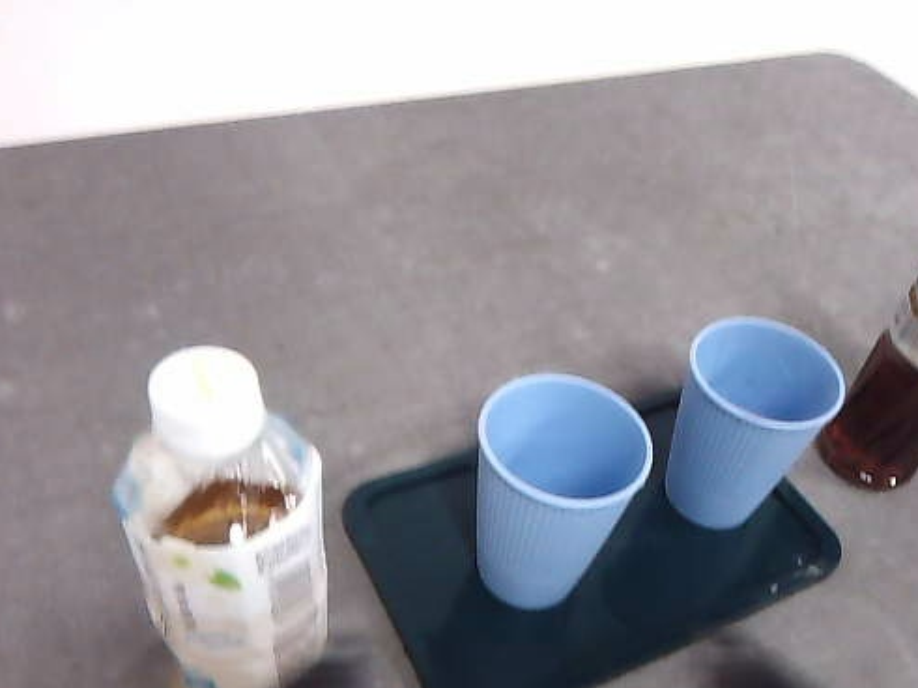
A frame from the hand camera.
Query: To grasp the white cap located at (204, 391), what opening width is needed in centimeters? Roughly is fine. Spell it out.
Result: Three centimetres.
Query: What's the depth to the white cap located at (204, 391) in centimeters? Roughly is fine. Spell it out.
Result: Twenty-seven centimetres.
